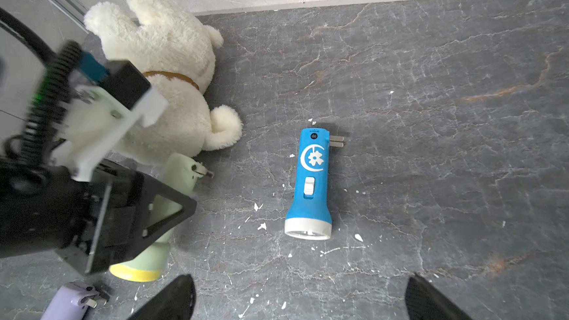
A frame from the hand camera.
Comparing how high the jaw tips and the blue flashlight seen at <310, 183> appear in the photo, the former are lower.
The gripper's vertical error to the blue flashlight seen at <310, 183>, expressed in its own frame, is 3.5 centimetres down.
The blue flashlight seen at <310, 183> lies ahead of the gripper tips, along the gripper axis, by 13.2 centimetres.
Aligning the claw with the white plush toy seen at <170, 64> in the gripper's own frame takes 17.9 centimetres left and 6.3 centimetres up.
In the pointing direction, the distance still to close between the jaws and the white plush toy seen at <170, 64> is 25.1 centimetres.
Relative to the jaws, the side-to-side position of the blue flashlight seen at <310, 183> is 0.6 centimetres right.
